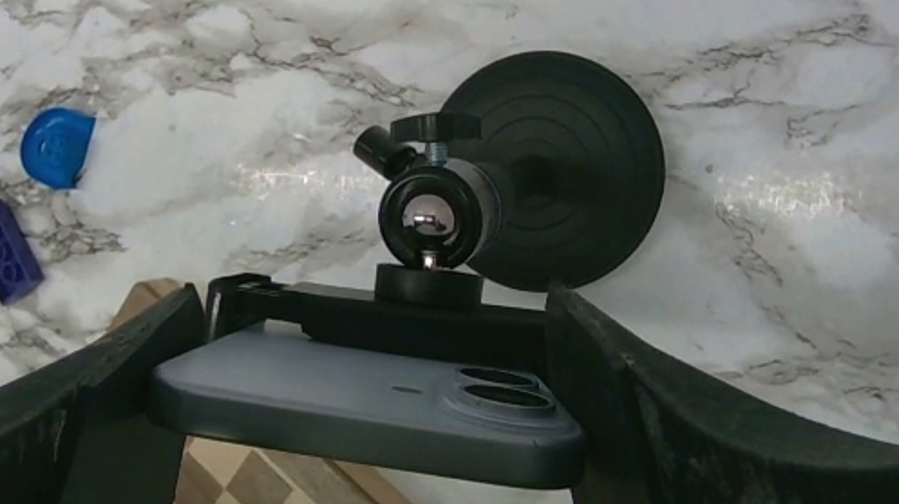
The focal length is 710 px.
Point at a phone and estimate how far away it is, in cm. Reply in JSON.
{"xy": [288, 392], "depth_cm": 11.1}
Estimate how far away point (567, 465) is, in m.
0.103
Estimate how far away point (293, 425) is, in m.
0.106
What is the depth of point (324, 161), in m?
0.387
